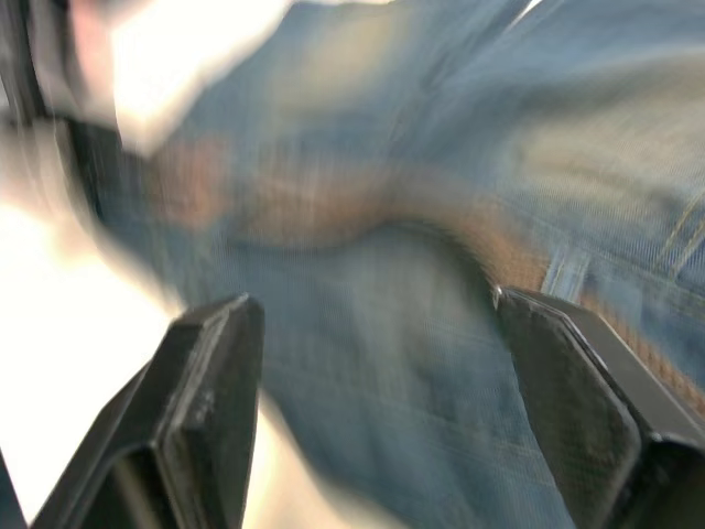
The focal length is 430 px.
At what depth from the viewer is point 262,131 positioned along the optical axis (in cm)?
32.1

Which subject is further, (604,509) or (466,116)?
(466,116)

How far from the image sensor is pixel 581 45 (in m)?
0.26

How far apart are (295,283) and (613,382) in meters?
0.19

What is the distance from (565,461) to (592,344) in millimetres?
22

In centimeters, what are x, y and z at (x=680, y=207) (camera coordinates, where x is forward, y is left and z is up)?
(18.1, -14.1, 2.3)

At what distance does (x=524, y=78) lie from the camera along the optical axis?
10.20 inches

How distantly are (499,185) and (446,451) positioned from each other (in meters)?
0.13

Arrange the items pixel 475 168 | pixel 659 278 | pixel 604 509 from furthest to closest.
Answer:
1. pixel 475 168
2. pixel 659 278
3. pixel 604 509

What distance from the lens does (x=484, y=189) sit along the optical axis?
22.5 centimetres

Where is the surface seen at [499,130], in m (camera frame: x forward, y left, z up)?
(0.243, -0.083, 0.075)

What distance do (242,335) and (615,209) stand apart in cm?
18.2

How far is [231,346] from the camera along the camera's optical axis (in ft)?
0.25

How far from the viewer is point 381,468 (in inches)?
6.98

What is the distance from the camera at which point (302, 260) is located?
0.798 ft

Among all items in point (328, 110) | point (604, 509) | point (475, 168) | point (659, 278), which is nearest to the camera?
point (604, 509)

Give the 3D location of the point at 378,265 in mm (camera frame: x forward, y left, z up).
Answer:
(224, -13, -2)

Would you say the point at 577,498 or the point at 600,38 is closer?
the point at 577,498

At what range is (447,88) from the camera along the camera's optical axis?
0.28m

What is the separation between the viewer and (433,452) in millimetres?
173

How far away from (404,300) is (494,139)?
10.9 centimetres

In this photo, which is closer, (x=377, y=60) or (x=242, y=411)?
(x=242, y=411)

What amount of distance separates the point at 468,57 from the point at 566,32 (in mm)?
62
